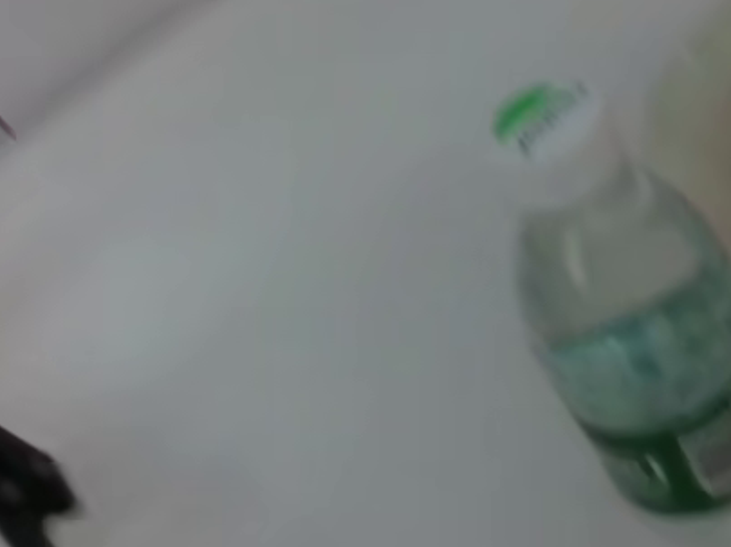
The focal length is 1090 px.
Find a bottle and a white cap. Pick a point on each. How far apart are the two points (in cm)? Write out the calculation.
Bottle: at (636, 316), depth: about 28.3 cm
White cap: at (555, 136), depth: about 25.1 cm
Difference across the image: about 4.8 cm
Depth difference = 28.3 - 25.1 = 3.2 cm
Total distance = sqrt(difference across the image^2 + depth difference^2) = sqrt(4.8^2 + 3.2^2) = 5.8 cm
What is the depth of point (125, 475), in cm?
50.5
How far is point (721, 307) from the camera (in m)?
0.29
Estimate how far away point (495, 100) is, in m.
0.58
